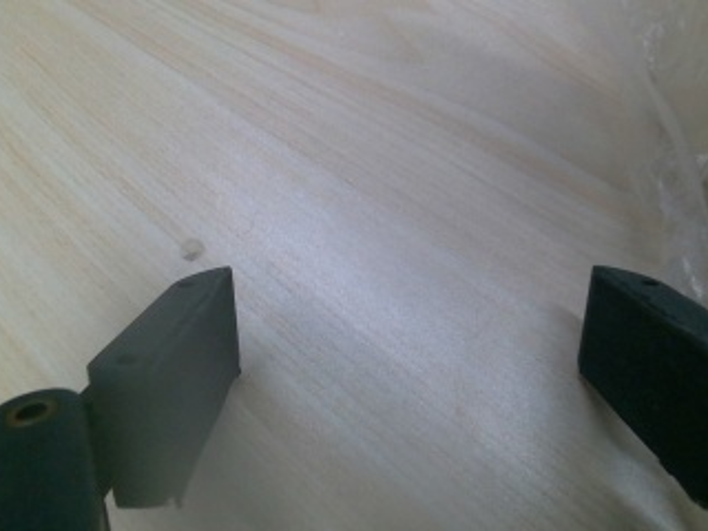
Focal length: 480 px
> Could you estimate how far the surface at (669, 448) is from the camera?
The surface at (669, 448) lies at roughly 0.068 m from the camera.
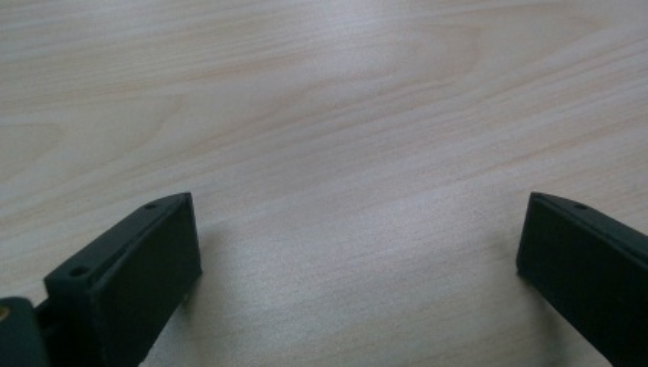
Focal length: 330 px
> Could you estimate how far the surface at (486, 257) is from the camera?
The surface at (486, 257) lies at roughly 0.103 m from the camera.
